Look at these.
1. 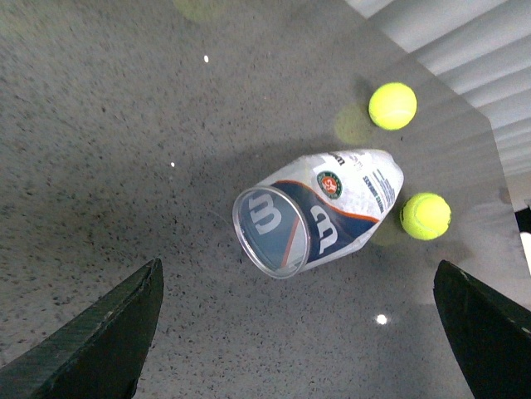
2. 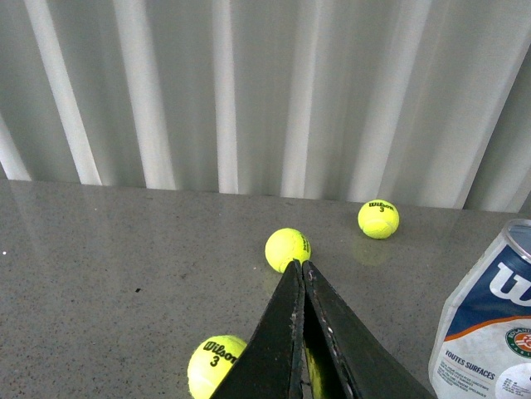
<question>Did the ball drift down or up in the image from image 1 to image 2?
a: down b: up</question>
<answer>a</answer>
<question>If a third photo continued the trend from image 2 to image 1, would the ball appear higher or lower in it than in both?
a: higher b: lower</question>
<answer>a</answer>
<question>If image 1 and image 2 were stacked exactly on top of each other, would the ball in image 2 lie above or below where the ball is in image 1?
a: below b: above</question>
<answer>a</answer>
